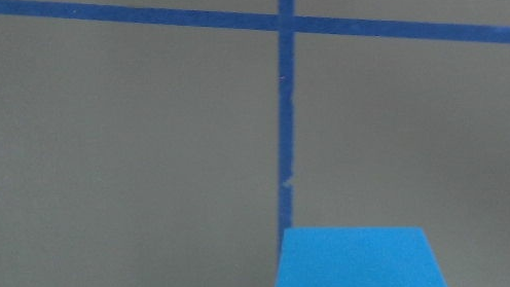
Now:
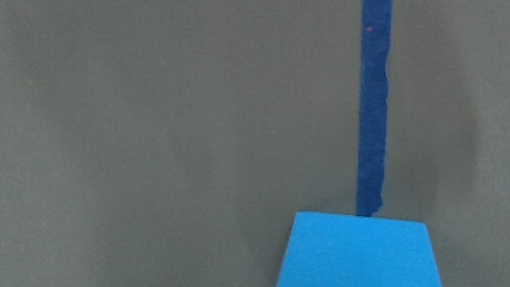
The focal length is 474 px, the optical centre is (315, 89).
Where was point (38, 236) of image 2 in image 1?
[57, 169]
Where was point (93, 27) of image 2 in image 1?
[95, 61]
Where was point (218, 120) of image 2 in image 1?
[157, 114]
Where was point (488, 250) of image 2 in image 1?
[295, 193]
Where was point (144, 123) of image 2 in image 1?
[118, 113]
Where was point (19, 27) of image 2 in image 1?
[56, 57]
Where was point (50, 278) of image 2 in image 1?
[62, 194]
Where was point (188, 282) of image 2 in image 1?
[138, 201]
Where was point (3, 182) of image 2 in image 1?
[41, 138]
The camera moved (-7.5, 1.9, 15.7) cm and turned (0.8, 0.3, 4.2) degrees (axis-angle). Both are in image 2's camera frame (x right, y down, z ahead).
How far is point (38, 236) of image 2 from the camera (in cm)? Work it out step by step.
Match in image 1: (57, 169)
Lens distortion: small
Corrected for the turn = (57, 169) rotated by (-0.8, -0.3, -4.2) degrees = (60, 195)
Parallax in y = 195 - 236 = -41 px
Pixels from centre = 195 - 89 = 106 px
Depth = (focal length * move down - pixels from centre * move ahead) / parallax = (474 * 1.9 - 106 * 15.7) / (-41) = (900.6 - 1664.2) / (-41) = -763.6 / (-41) = 18.6 cm
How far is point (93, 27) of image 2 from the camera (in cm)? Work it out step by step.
Match in image 1: (95, 61)
Lens distortion: small
Corrected for the turn = (95, 61) rotated by (-0.8, -0.3, -4.2) degrees = (91, 84)
Parallax in y = 84 - 27 = 57 px
Pixels from centre = 84 - 89 = -5 px
Depth = (focal length * move down - pixels from centre * move ahead) / parallax = (474 * 1.9 - (-5) * 15.7) / 57 = (900.6 - (-78.5)) / 57 = 979.1 / 57 = 17.2 cm
